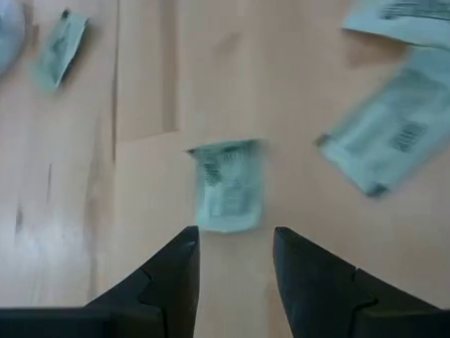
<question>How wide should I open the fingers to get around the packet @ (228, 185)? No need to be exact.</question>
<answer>0.03 metres.</answer>
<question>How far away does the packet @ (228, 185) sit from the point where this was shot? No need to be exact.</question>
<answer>0.16 metres.</answer>
